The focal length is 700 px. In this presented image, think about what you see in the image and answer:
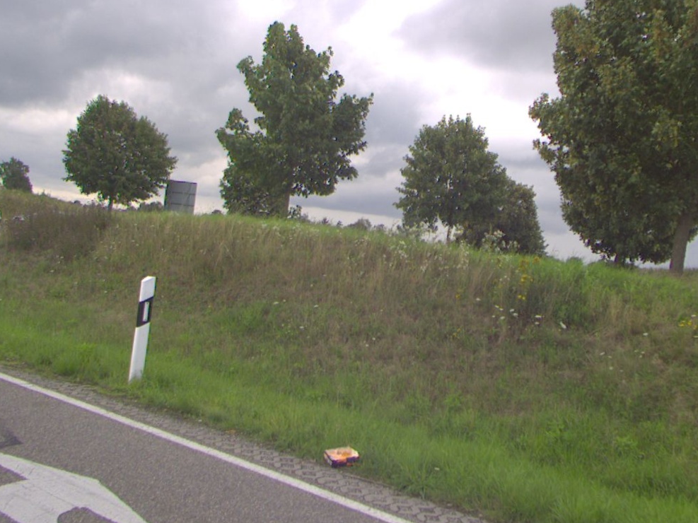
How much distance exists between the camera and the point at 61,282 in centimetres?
1242

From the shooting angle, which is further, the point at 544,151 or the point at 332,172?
the point at 332,172

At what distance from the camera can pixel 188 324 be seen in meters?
10.1

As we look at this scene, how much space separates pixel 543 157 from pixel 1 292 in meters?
13.3

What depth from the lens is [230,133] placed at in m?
19.4

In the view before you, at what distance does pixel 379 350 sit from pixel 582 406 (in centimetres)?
266

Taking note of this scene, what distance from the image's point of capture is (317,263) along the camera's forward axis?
10847mm

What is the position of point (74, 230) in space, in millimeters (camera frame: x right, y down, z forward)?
(-5391, -596, 14133)

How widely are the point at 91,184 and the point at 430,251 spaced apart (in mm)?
55438

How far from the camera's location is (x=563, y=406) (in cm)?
687

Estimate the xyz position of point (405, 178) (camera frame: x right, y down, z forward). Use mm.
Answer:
(3422, -4797, 41620)

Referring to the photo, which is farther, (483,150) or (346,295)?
(483,150)

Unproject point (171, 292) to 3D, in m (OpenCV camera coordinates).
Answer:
(-2.83, 0.47, 11.37)

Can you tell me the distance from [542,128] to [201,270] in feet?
37.4

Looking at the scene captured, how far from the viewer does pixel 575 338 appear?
779cm

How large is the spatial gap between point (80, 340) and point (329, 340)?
3.43 meters

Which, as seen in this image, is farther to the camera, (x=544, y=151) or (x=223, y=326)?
(x=544, y=151)

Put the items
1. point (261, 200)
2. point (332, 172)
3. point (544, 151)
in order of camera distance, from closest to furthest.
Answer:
point (544, 151)
point (332, 172)
point (261, 200)

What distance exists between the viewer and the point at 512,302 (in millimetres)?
8552

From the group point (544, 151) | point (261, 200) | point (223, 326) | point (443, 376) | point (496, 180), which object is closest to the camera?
point (443, 376)

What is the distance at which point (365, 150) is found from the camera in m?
20.7

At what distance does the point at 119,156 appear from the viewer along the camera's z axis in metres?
59.0

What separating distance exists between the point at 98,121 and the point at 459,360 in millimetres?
59060
